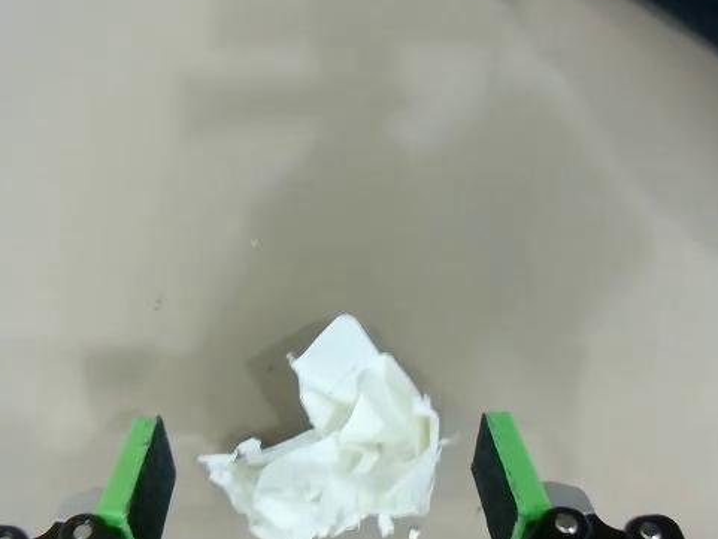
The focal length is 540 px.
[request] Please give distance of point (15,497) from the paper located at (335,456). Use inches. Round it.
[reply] I'd say 5 inches.
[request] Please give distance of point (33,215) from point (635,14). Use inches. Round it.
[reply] I'd say 7 inches.
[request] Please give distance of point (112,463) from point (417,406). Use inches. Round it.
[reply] I'd say 4 inches.
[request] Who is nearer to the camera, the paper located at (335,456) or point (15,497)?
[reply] The paper located at (335,456) sits closer.
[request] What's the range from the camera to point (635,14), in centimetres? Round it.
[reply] Approximately 12 centimetres.
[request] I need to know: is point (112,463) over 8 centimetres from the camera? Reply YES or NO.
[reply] YES
